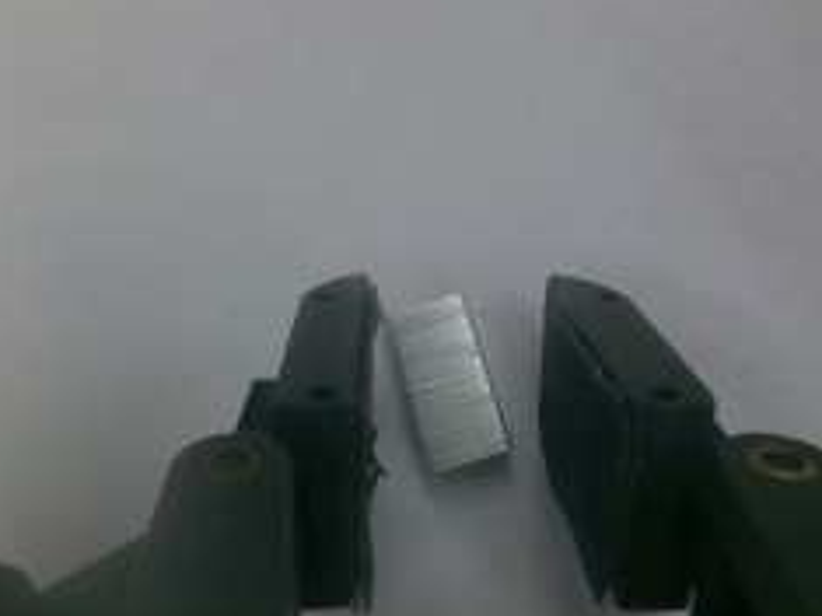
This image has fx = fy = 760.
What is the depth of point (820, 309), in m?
0.115
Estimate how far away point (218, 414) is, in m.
0.120
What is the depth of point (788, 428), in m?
0.111
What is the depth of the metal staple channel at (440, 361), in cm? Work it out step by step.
Real size ≈ 2.3 cm
Opposite edges: (425, 307), (468, 459)
Size in the image = √((468 - 425)² + (459 - 307)²) = 158 px
Distance from the camera = focal length · real size / size in the image = 760 · 2.3 / 158 = 11.1 cm
